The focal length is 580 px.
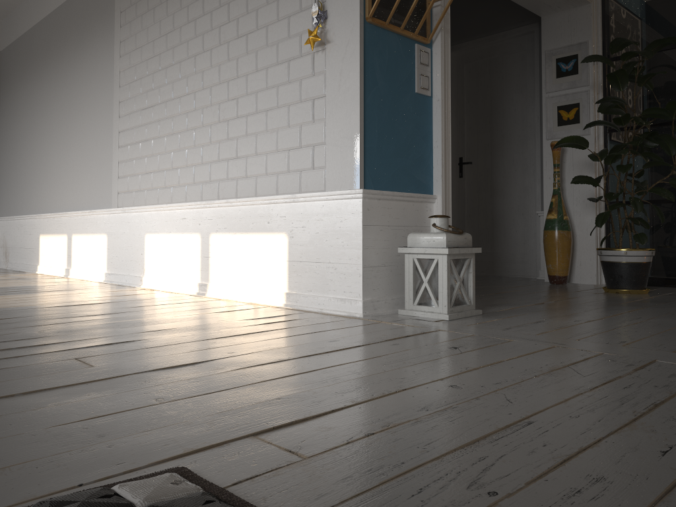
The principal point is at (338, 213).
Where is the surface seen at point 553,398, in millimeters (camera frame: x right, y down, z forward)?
(501, 429, 1357)

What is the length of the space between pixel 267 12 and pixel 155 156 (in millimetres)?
1458

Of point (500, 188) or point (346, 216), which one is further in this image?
point (500, 188)

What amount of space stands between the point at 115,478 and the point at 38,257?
224 inches

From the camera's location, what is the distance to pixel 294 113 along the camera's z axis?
3.07m

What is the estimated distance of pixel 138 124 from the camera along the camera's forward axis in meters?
4.37

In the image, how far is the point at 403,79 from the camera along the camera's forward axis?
2.98 metres

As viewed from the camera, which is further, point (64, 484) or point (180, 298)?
point (180, 298)

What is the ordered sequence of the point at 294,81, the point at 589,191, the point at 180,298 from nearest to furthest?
1. the point at 294,81
2. the point at 180,298
3. the point at 589,191

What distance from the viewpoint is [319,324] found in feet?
8.19

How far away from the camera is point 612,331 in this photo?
7.64 ft

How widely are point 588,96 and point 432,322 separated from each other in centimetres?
295

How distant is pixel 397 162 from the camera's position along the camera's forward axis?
2.93 meters

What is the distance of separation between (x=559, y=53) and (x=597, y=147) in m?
0.85

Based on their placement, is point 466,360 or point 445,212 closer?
point 466,360

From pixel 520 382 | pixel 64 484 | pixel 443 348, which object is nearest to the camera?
pixel 64 484

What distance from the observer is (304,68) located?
3.03 m

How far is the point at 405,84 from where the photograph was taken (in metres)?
3.00

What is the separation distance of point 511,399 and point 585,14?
4.19 m

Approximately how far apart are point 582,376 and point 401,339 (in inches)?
27.9

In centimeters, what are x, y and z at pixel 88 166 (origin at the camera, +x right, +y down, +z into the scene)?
(-217, -41, 508)

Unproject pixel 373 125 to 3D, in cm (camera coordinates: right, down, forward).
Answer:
(17, -42, 282)

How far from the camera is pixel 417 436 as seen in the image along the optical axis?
3.61ft
